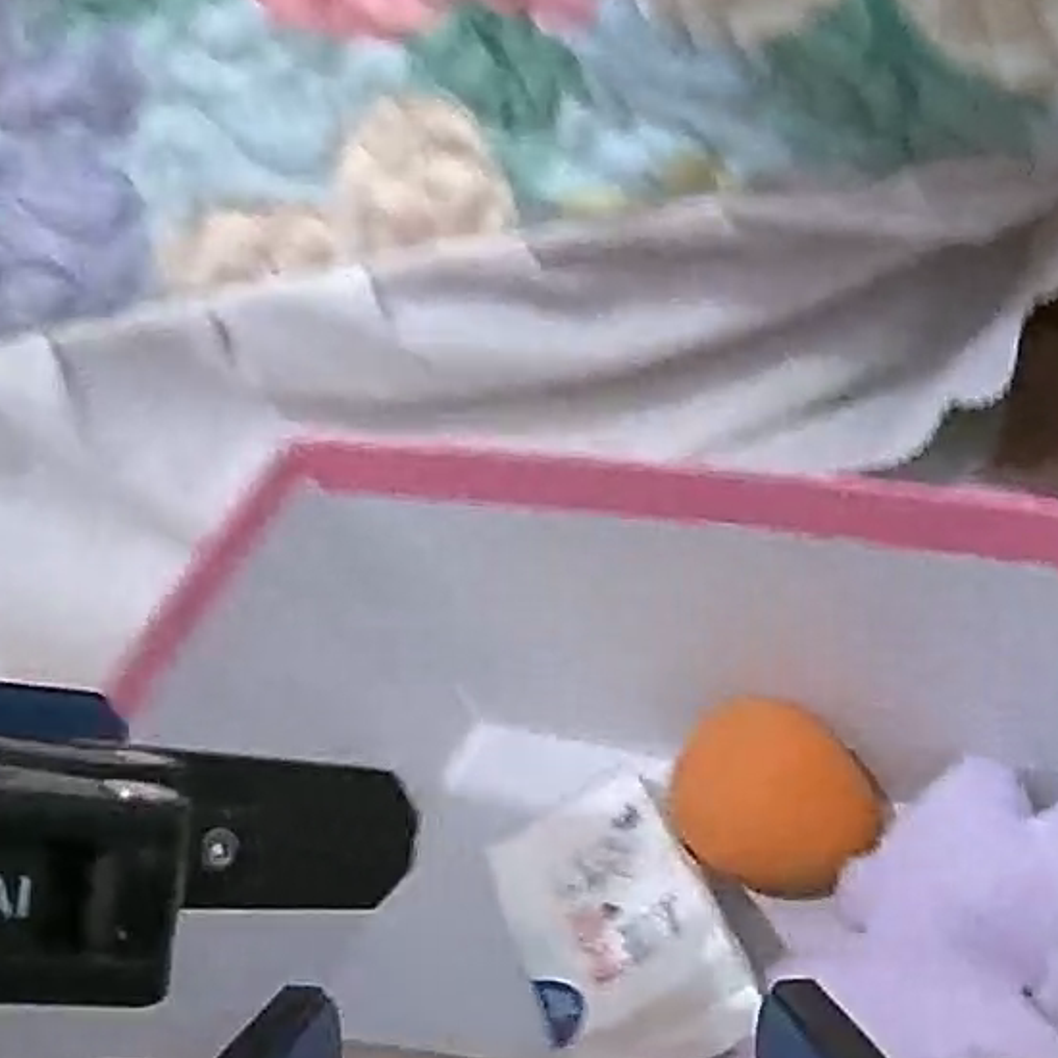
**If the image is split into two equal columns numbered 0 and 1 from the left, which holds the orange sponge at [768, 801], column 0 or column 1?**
Column 1

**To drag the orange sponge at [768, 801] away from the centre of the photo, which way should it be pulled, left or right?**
Right

